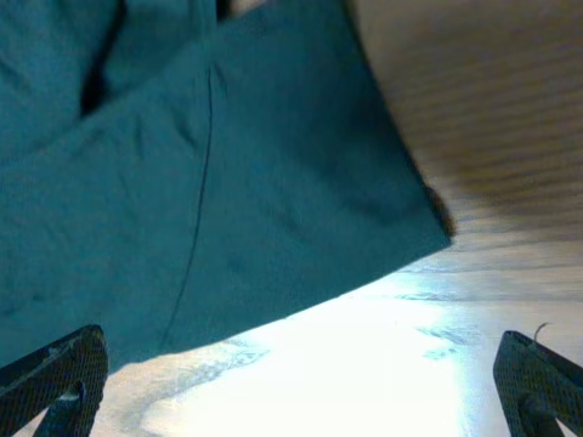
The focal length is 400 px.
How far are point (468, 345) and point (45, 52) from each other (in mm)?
258

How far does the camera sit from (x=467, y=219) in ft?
0.509

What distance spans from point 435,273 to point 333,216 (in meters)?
0.049

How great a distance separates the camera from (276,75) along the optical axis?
0.176 metres

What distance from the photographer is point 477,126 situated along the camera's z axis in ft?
0.494

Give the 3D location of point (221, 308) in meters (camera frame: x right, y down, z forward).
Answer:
(-0.035, 0.045, 0.199)

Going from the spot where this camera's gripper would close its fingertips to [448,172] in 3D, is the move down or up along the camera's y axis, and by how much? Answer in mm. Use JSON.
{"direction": "up", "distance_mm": 53}

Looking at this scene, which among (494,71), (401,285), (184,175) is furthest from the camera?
(184,175)

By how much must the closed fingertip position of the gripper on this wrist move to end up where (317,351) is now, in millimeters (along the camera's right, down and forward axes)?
(10, 27, 88)

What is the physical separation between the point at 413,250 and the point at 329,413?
87 mm

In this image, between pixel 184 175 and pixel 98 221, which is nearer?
pixel 184 175

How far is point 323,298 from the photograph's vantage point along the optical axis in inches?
7.07

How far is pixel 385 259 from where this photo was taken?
6.61 inches

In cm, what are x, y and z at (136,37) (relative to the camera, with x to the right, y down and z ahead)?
(-7.9, -9.2, 20.1)

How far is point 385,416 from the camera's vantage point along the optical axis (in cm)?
17.4

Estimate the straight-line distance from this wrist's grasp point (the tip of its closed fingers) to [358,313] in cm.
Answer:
8.5

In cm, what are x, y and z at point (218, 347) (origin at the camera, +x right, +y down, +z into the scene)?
(-3.7, 6.6, 20.3)

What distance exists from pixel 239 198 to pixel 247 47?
69mm

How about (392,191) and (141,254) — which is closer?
(392,191)

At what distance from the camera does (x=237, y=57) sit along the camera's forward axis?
7.16 inches

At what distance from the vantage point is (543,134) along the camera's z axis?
14.3 centimetres

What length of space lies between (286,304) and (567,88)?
0.143 metres

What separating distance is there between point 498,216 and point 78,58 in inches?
8.61

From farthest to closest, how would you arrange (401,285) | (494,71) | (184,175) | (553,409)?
1. (184,175)
2. (401,285)
3. (494,71)
4. (553,409)

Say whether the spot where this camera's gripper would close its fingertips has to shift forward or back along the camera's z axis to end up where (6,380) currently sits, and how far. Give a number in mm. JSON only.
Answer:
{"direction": "back", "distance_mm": 28}

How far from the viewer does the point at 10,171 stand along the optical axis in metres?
0.239

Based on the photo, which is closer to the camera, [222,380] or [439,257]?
[439,257]
